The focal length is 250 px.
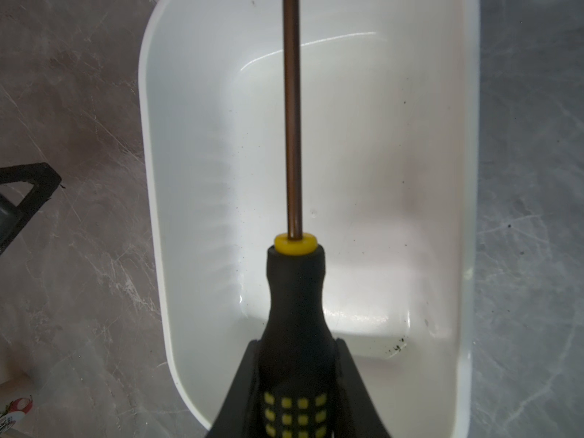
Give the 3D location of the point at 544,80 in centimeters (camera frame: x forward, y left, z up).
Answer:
(12.2, -13.6, 7.0)

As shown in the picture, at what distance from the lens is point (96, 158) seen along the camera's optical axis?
0.258 m

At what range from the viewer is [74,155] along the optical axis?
0.887 ft

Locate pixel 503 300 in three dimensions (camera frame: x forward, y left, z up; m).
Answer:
(0.141, -0.128, -0.046)

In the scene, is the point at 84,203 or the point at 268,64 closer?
the point at 268,64

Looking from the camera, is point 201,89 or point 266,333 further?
point 201,89

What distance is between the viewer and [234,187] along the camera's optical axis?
0.196 meters

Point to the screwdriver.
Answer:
(295,287)

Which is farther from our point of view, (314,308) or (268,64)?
(268,64)

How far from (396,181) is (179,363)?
0.583 feet

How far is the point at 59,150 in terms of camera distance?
278 millimetres

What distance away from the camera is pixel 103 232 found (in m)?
0.267

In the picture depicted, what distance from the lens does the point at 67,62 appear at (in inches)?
10.18

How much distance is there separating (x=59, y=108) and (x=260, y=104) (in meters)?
0.240

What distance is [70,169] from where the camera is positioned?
27.5 cm

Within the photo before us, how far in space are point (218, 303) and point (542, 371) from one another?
0.212 m

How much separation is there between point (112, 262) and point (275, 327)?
0.862ft

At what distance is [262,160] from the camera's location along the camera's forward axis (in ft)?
0.612
